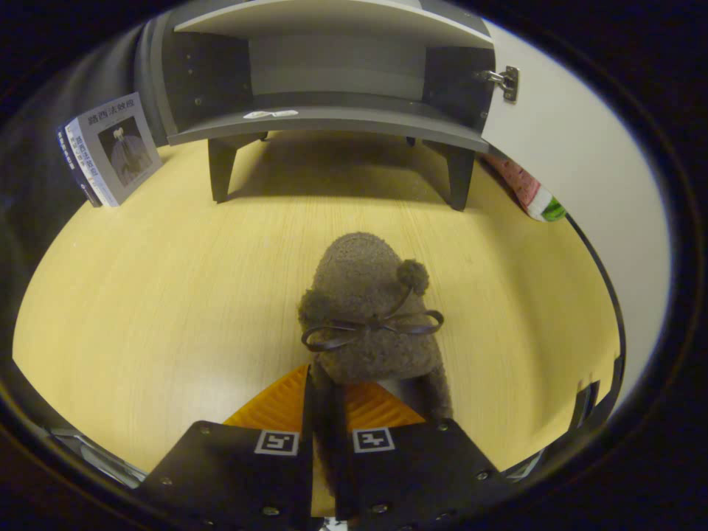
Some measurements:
The distance from the camera to the spot at x=487, y=158 is 16.4 inches.
By my estimate, the spot at x=281, y=400 is 3.9 inches from the camera.
In the depth comparison of the spot at x=236, y=425 and the spot at x=484, y=417, the closer one is the spot at x=236, y=425.
By my estimate, the spot at x=311, y=152 is 14.7 inches from the camera.
The spot at x=265, y=201 sits 10.7 inches from the camera.
Seen from the camera, the spot at x=519, y=256 lies at a depth of 9.7 inches.
The distance separating the spot at x=519, y=256 and the spot at x=487, y=158 is roughly 12.5 inches.
